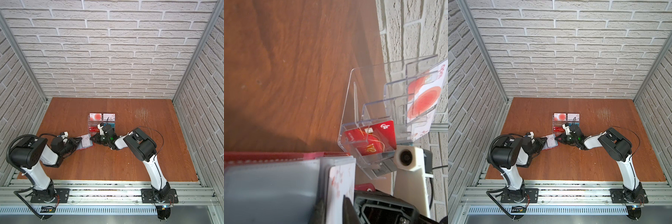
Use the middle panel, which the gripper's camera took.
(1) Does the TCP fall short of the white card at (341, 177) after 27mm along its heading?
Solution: Nope
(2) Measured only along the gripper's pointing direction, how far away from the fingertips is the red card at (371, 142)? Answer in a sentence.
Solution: The axial distance from the jaws to the red card at (371, 142) is 8.8cm.
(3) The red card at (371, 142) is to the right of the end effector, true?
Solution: Yep
